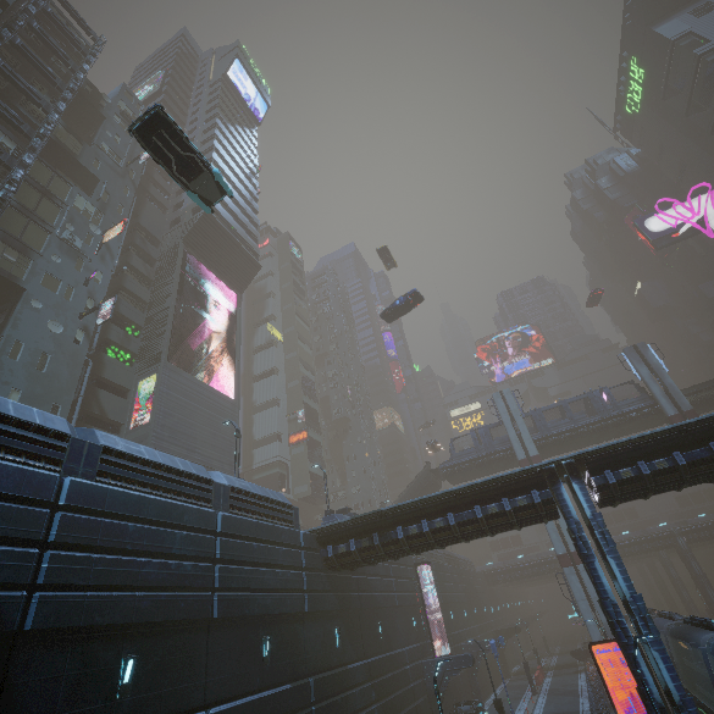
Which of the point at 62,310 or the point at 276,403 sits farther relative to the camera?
the point at 276,403

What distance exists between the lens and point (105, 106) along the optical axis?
39.4 m

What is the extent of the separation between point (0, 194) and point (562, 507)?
34969mm

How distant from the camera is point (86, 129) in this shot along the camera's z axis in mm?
39340

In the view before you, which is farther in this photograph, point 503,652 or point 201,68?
point 201,68

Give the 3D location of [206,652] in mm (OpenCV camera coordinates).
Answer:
(-5008, 9846, 12943)

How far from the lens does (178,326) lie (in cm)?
5225

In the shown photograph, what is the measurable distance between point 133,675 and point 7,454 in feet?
22.4

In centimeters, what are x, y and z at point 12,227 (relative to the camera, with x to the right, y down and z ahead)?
(-2269, -852, 2583)

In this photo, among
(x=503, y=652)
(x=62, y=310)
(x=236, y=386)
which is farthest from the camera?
(x=503, y=652)

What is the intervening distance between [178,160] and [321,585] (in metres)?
20.8

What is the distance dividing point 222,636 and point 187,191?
695 inches

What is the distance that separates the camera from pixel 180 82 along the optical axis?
200 feet

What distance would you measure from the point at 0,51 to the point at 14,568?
4056 cm

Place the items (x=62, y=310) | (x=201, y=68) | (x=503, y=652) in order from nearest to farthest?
(x=62, y=310) < (x=503, y=652) < (x=201, y=68)

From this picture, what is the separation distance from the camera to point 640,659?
13816 millimetres

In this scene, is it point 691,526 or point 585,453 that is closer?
point 585,453

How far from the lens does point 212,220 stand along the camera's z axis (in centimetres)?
4151

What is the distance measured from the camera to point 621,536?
6633 centimetres

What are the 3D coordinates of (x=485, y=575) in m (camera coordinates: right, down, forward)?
(19.56, 33.40, 59.40)

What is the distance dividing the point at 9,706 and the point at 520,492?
709 inches

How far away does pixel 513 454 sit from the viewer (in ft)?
139

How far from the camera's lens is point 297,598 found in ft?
58.2
